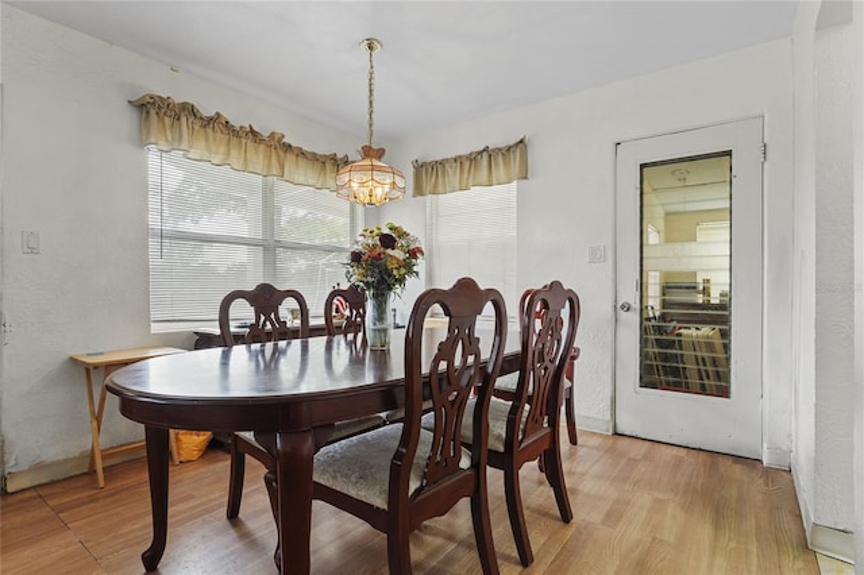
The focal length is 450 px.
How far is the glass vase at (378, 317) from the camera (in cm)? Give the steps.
Edges: (379, 291), (379, 350)
True span ≈ 26.0 cm
Span in the image = 350 − 291 = 59 px
Depth = focal length × true span / span in the image = 450 × 26.0 / 59 = 198.3 cm
